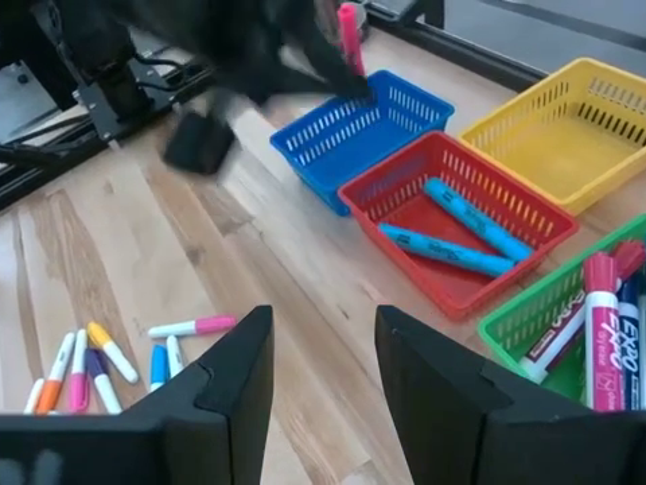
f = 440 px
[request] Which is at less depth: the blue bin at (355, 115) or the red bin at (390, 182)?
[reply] red bin
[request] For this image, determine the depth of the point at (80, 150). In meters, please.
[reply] 0.599
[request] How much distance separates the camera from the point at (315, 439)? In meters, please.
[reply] 0.320
